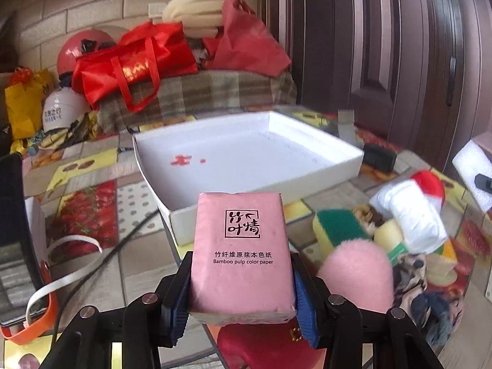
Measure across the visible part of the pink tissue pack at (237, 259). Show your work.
Actual size ~ 4.6 cm
Endpoints: (192, 259), (290, 259)
Size in the image = 290 - 192 = 98 px
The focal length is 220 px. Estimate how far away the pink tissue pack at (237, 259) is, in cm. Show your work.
Depth = focal length * actual size / size in the image = 220 * 4.6 / 98 = 10.3 cm
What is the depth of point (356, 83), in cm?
70.5
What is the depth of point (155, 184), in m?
0.281
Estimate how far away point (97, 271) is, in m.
0.165
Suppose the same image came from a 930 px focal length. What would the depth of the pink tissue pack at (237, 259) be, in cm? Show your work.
Depth = focal length * actual size / size in the image = 930 * 4.6 / 98 = 43.7 cm
